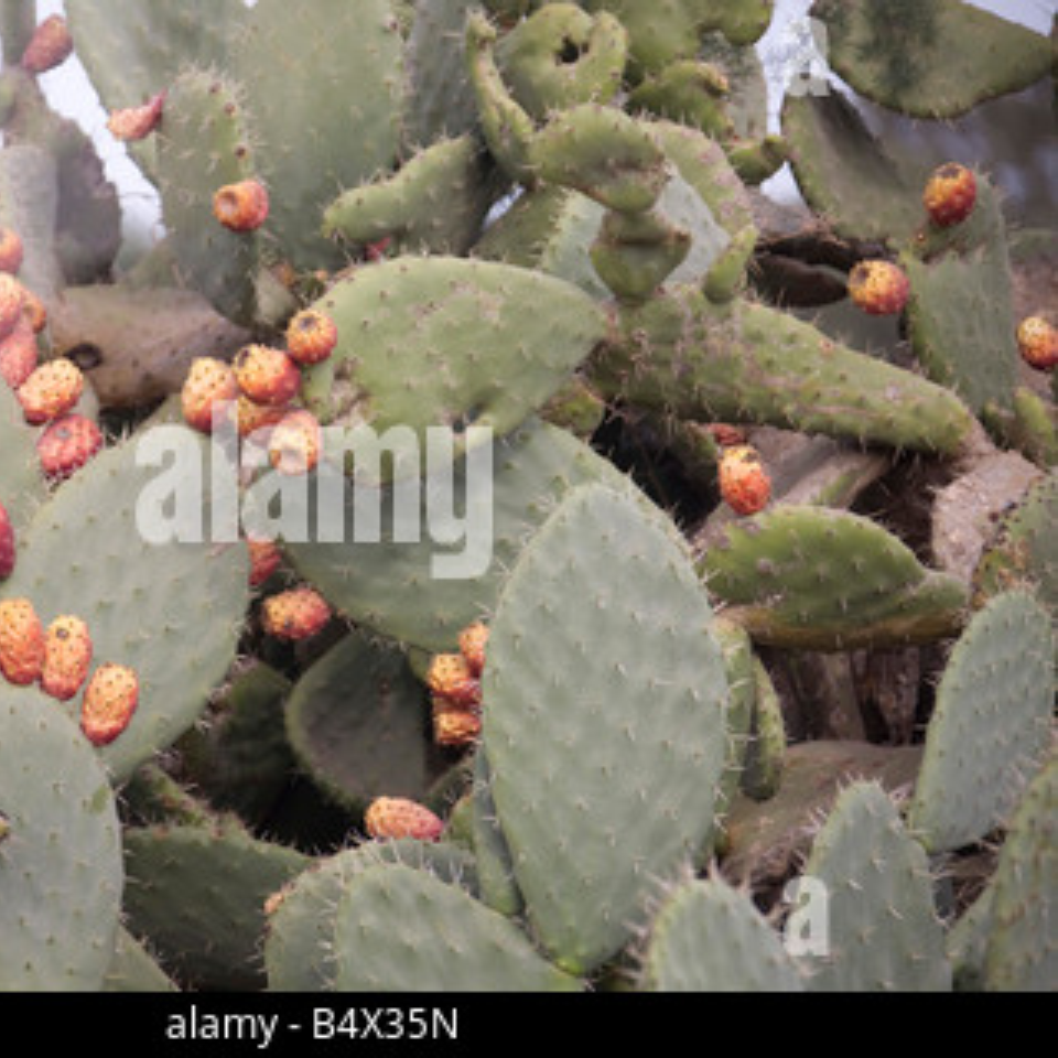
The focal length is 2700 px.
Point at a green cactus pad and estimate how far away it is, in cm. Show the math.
Pixel: (603, 719)
Edges: (593, 967), (610, 490)
Span in pixels = √((610 − 593)² + (967 − 490)²) = 477 px
Actual span ≈ 29.5 cm
Depth = focal length × actual span ÷ span in pixels = 2700 × 29.5 ÷ 477 = 167.0 cm
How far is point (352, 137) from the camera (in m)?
2.17
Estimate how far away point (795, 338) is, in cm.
211.6
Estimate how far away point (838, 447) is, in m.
2.17
